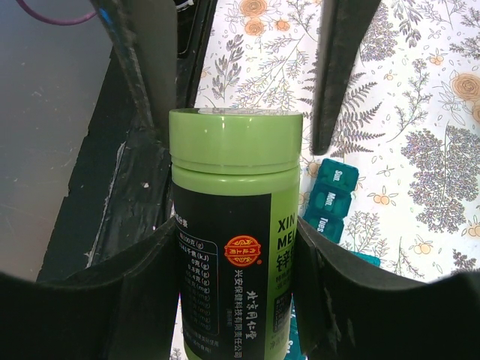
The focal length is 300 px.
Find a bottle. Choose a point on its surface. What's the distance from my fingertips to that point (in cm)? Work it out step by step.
Where the fingertips would meet: at (237, 221), depth ~ 14.9 cm
Bottle: at (235, 168), depth ~ 9.1 cm
Ahead = object depth - fingertip depth = 9.1 - 14.9 = -5.8 cm
Right of the fingertips ~ 0.0 cm
Down from the fingertips ~ -2.4 cm
Straight-line distance = sqrt(ahead**2 + right**2 + down**2) = sqrt((-5.8)**2 + 0.0**2 + (-2.4)**2) = 6.3 cm
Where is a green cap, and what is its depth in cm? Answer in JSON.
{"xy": [245, 142], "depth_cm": 8.9}
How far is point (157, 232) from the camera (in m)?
0.12
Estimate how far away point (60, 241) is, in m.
0.33
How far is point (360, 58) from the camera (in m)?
0.38
